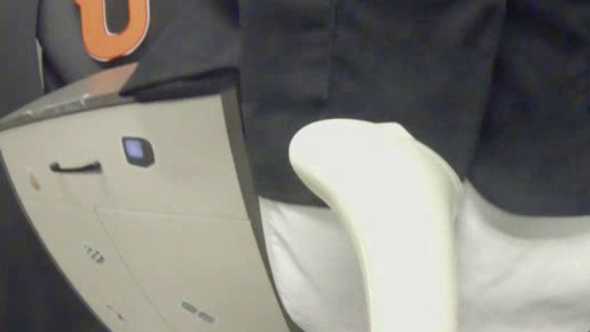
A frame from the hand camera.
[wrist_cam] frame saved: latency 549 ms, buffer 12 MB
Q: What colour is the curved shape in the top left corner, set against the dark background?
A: It is orange with a pale edge.
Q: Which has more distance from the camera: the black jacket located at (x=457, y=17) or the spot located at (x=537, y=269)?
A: The spot located at (x=537, y=269).
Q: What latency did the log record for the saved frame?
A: 549 ms
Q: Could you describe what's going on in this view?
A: A smooth, pale curved object rises from the bottom of the view in front of dark material, with a white area beneath it. On the left is a tilted, boxy light-coloured unit with a dark handle and some small markings on its front.
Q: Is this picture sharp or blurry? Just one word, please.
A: Blurry
